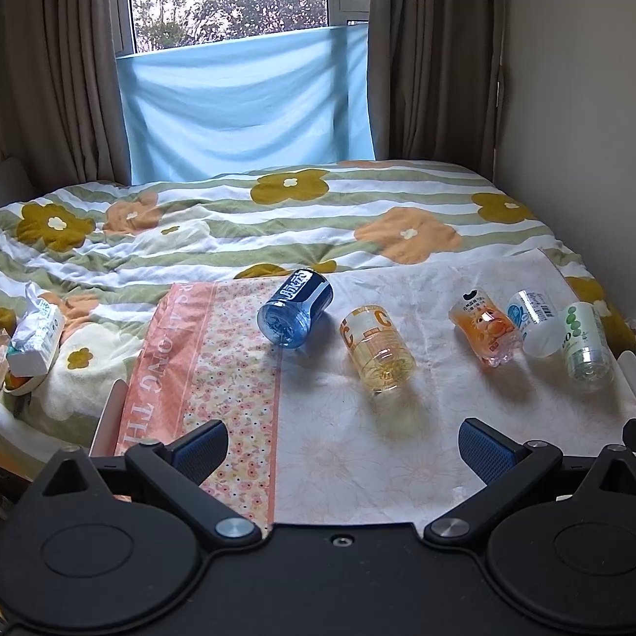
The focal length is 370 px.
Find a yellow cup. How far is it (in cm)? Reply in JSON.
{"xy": [377, 349], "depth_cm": 36.7}
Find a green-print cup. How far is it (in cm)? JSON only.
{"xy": [585, 347], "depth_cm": 35.6}
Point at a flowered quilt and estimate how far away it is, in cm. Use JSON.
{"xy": [262, 230], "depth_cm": 98.2}
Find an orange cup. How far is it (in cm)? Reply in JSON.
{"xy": [485, 327], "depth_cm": 38.8}
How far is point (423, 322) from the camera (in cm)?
46.4
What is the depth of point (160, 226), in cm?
103.7
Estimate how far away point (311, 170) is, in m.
1.210
